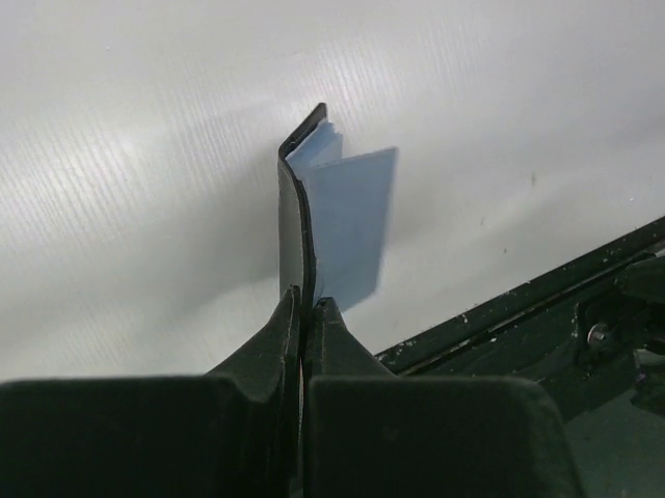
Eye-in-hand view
<question>i need the depth for the point at (163, 311)
(in centimeters) No need to be exact.</question>
<answer>27 cm, roughly.</answer>
<question>What's the depth to the point at (254, 223) in centimeters? No need to be exact.</question>
<answer>28 cm from the camera.</answer>
<question>How far does the point at (53, 171) sit from the point at (313, 53) in centimeters? No need to be exact.</question>
<answer>Approximately 18 cm.</answer>
<question>What is the distance between the camera and the point at (330, 260) in centimeters? No need to be exact.</question>
<answer>The camera is 21 cm from the point at (330, 260).</answer>
<question>The point at (310, 54) closer than 50 cm to the lens?</question>
<answer>Yep.</answer>
<question>In this image, is the point at (607, 98) over 62 cm away from the camera?</question>
<answer>Nope.</answer>
<question>Which is the more distant of the point at (313, 53) and the point at (53, 171)?</question>
<answer>Probably the point at (313, 53).</answer>
<question>Could you tell me how far apart the point at (310, 54) and the point at (607, 98) really are in centimeters? No need to be exact.</question>
<answer>Around 28 cm, point to point.</answer>
